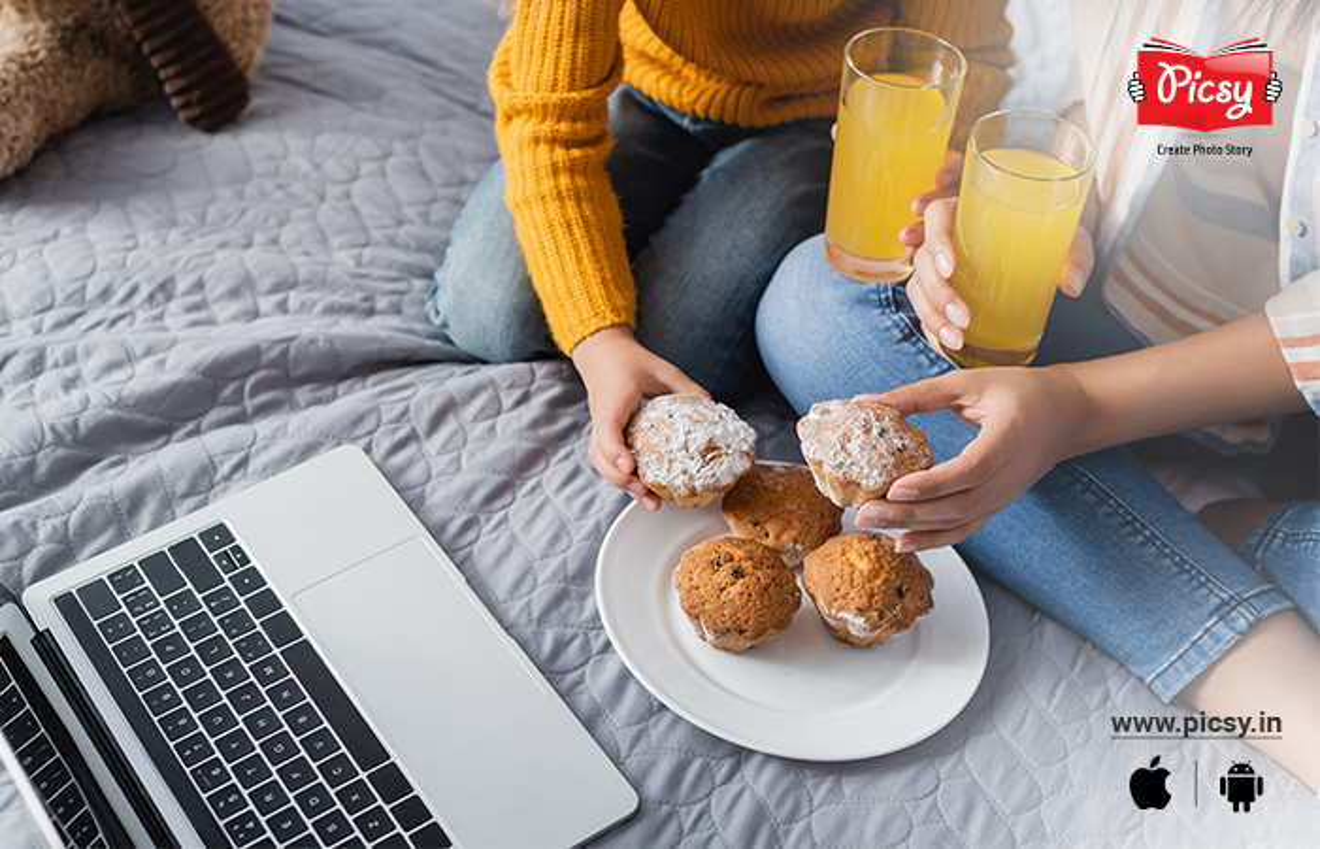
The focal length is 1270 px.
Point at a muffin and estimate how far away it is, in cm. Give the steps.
Location: (860, 449)
Endpoints: (802, 442), (932, 459)
Size in the image = √((932 - 802)² + (459 - 442)²) = 131 px
Physical size ≈ 7.4 cm
Distance from the camera = focal length × physical size / size in the image = 1270 × 7.4 / 131 = 71.7 cm
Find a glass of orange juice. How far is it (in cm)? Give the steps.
Location: (887, 146)
Endpoints: (858, 278), (913, 31)
Size in the image = √((913 - 858)² + (278 - 31)²) = 253 px
Physical size ≈ 15.3 cm
Distance from the camera = focal length × physical size / size in the image = 1270 × 15.3 / 253 = 76.8 cm
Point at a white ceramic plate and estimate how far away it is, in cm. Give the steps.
Location: (796, 663)
Endpoints: (596, 602), (970, 697)
Size in the image = √((970 - 596)² + (697 - 602)²) = 386 px
Physical size ≈ 21.9 cm
Distance from the camera = focal length × physical size / size in the image = 1270 × 21.9 / 386 = 72.1 cm
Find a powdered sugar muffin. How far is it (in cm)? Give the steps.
Location: (689, 448)
Endpoints: (625, 432), (753, 463)
Size in the image = √((753 - 625)² + (463 - 432)²) = 132 px
Physical size ≈ 7.8 cm
Distance from the camera = focal length × physical size / size in the image = 1270 × 7.8 / 132 = 75.0 cm
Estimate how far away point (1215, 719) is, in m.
0.75
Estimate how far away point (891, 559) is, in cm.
72.4
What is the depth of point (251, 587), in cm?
75.6
